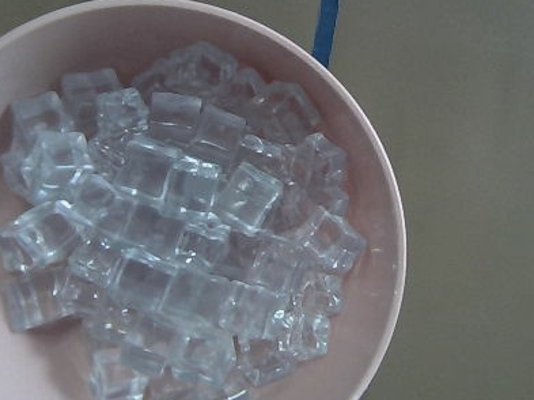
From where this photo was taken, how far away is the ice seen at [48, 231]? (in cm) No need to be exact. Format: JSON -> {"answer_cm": 28}
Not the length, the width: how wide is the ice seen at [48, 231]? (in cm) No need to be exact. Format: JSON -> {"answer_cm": 3}
